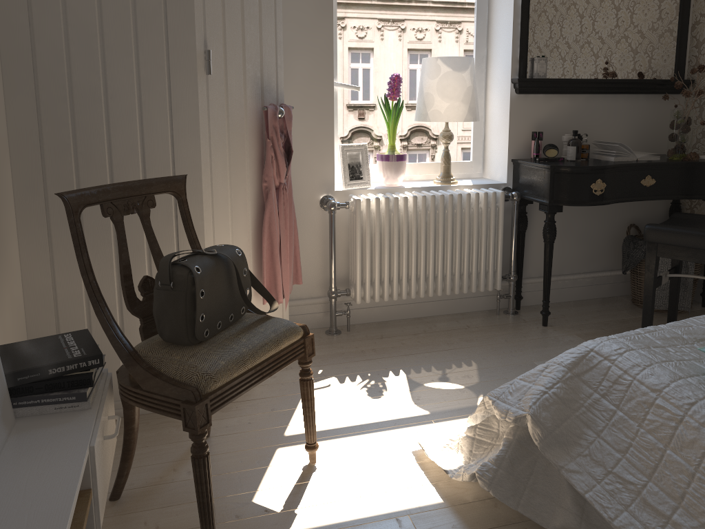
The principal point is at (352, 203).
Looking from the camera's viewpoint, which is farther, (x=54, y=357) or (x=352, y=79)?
(x=352, y=79)

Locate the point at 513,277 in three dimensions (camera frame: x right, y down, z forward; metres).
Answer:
(0.85, 0.39, 3.21)

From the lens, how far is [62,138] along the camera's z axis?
6.64ft

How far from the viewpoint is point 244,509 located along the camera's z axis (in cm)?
170

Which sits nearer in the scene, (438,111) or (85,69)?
(85,69)

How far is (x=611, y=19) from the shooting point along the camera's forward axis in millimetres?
3263

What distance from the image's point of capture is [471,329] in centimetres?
304

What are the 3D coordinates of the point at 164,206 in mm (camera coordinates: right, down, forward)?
(-663, 11, 2148)

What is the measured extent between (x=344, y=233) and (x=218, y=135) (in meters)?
1.01

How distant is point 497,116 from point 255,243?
158cm

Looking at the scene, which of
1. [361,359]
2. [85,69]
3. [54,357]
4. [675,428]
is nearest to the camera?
[675,428]

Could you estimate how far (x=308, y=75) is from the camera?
287 centimetres

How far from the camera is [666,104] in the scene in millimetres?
3453

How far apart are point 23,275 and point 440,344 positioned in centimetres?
178

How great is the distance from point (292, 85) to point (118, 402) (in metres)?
1.54

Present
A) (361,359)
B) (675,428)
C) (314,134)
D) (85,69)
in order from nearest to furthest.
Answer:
(675,428) < (85,69) < (361,359) < (314,134)

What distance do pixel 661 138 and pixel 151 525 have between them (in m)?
3.21

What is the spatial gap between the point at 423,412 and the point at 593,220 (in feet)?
5.79

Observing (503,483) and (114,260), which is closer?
(503,483)

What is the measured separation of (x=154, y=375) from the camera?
1.52 m

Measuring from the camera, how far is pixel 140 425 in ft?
7.05

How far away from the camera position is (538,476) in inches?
61.5

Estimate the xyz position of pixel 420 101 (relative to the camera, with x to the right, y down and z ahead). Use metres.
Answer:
(0.35, -0.52, 3.12)
